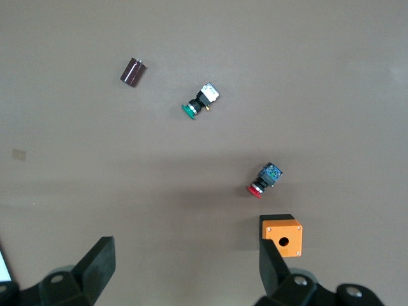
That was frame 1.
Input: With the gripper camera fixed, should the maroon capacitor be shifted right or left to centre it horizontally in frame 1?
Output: right
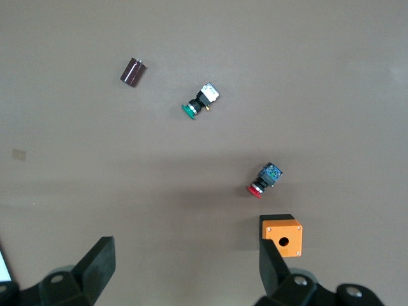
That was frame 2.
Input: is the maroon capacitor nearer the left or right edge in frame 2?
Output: left
